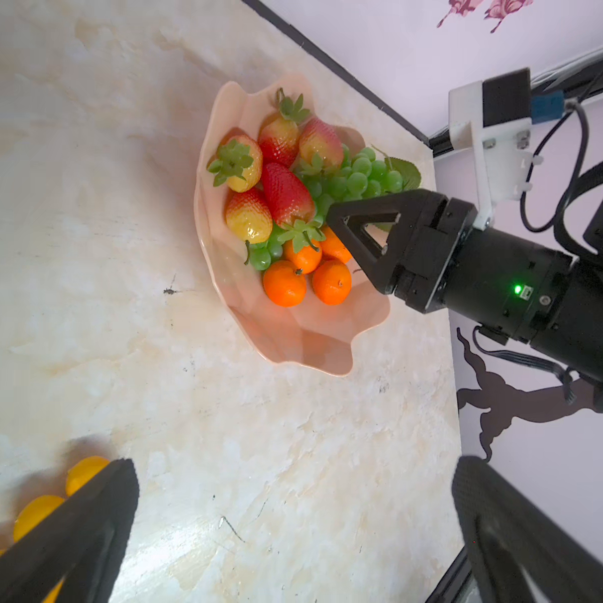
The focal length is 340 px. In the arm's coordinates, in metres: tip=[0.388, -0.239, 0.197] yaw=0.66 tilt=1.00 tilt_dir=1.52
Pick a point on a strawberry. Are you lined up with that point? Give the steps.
Strawberry: at (279, 132)
Where the gripper would land, going straight down: (94, 419)
Gap right in the image ≈ 0.101 m
Gap up in the image ≈ 0.217 m
Image right, in the arm's axes = (cos(yaw), sin(yaw)) = (cos(0.66), sin(0.66)) = (0.790, 0.613)
Image up, in the arm's axes = (-sin(yaw), cos(yaw)) = (-0.613, 0.790)
Move = gap right × image right + gap up × image up = 0.101 × (0.790, 0.613) + 0.217 × (-0.613, 0.790) = (-0.053, 0.233) m
Goal = tip + move = (0.388, -0.239) + (-0.053, 0.233) = (0.335, -0.006) m
Length of the move = √((-0.053)² + 0.233²) = 0.239 m
Lined up (within 0.02 m)? 0.239 ≥ 0.02, so no
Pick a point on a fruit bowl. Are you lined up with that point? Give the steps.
Fruit bowl: at (305, 333)
Where the gripper would land, going straight down: (94, 419)
Gap right in the image ≈ 0.166 m
Gap up in the image ≈ 0.061 m
Image right, in the arm's axes = (cos(yaw), sin(yaw)) = (cos(0.66), sin(0.66)) = (0.790, 0.613)
Image up, in the arm's axes = (-sin(yaw), cos(yaw)) = (-0.613, 0.790)
Move = gap right × image right + gap up × image up = 0.166 × (0.790, 0.613) + 0.061 × (-0.613, 0.790) = (0.094, 0.150) m
Goal = tip + move = (0.388, -0.239) + (0.094, 0.150) = (0.482, -0.089) m
Length of the move = √(0.094² + 0.150²) = 0.177 m
Lined up (within 0.02 m)? 0.177 ≥ 0.02, so no
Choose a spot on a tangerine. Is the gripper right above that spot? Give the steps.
Tangerine: at (285, 285)
Where the gripper would land, going straight down: (94, 419)
Gap right in the image ≈ 0.135 m
Gap up in the image ≈ 0.099 m
Image right, in the arm's axes = (cos(yaw), sin(yaw)) = (cos(0.66), sin(0.66)) = (0.790, 0.613)
Image up, in the arm's axes = (-sin(yaw), cos(yaw)) = (-0.613, 0.790)
Move = gap right × image right + gap up × image up = 0.135 × (0.790, 0.613) + 0.099 × (-0.613, 0.790) = (0.046, 0.161) m
Goal = tip + move = (0.388, -0.239) + (0.046, 0.161) = (0.434, -0.078) m
Length of the move = √(0.046² + 0.161²) = 0.167 m
Lined up (within 0.02 m)? 0.167 ≥ 0.02, so no
